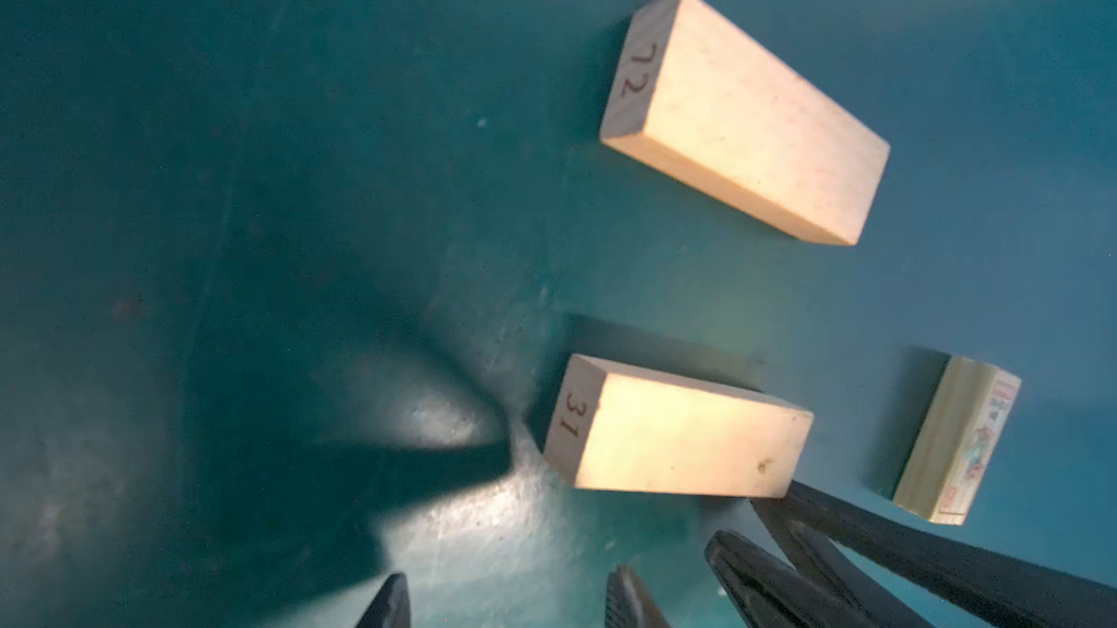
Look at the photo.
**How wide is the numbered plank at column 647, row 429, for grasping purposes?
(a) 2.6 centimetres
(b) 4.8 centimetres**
a

